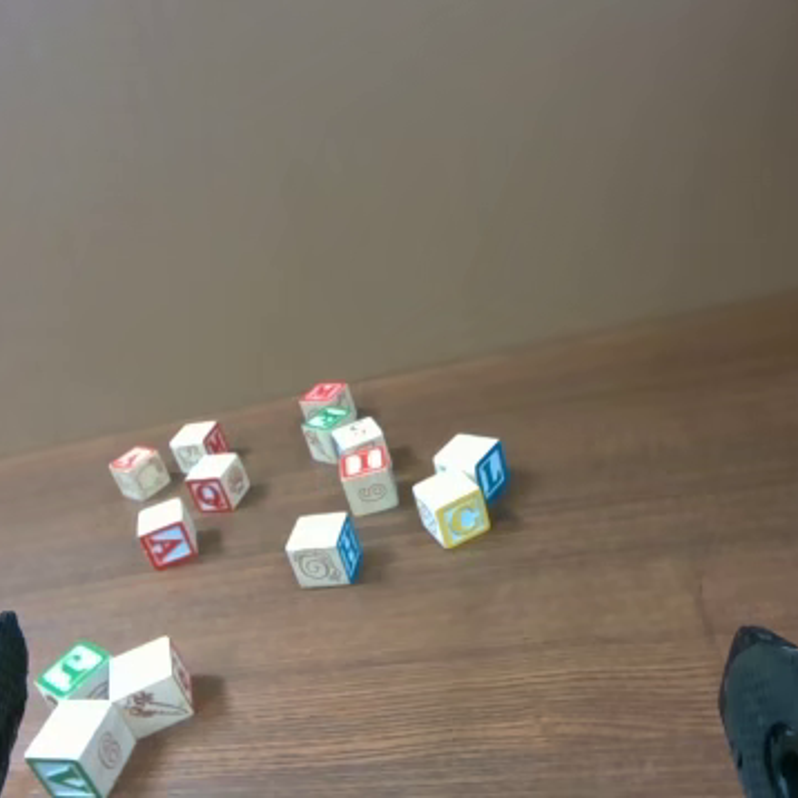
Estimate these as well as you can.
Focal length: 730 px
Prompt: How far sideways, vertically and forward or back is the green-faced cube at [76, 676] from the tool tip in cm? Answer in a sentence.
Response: Your fingertips get to the green-faced cube at [76, 676] if you move the hand 14.5 centimeters to the left, 19.8 centimeters down and 18.8 centimeters forward.

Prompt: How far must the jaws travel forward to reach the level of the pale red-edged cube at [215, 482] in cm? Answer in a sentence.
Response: The forward offset of the pale red-edged cube at [215, 482] from the gripper's fingertips along the approach axis is 35.8 centimeters.

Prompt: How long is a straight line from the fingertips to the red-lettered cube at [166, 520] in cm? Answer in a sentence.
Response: Measured at the fingertips, my distance to the red-lettered cube at [166, 520] is 39.1 centimeters.

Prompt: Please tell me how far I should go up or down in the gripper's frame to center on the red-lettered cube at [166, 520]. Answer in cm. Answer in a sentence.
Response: The up/down offset of the red-lettered cube at [166, 520] from the tool axis, in the gripper's frame, is 19.2 centimeters down.

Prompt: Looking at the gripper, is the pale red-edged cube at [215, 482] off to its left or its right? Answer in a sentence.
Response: With the gripper as reference, the pale red-edged cube at [215, 482] sits to the left.

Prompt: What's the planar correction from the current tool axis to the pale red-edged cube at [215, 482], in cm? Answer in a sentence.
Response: The in-plane displacement from the gripper axis to the pale red-edged cube at [215, 482] amounts to 11.3 centimeters to the left and 19.2 centimeters down.

